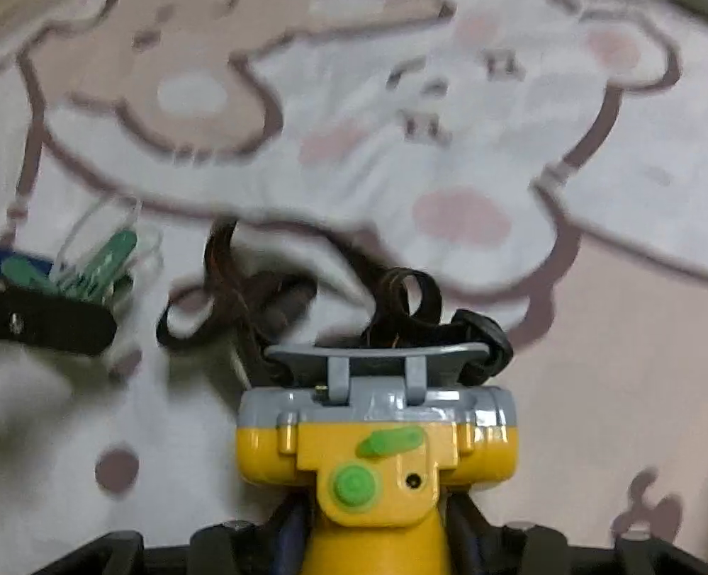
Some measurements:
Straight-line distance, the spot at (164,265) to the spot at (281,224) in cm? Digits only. 6.0
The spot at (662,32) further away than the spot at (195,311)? Yes.
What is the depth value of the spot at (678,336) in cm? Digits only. 20.9
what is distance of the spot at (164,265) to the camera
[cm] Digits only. 24.5
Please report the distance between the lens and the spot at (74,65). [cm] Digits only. 35.6
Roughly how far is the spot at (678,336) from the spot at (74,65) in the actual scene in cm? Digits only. 44.9
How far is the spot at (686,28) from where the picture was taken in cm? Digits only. 33.5
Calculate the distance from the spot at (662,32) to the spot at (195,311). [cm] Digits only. 39.7
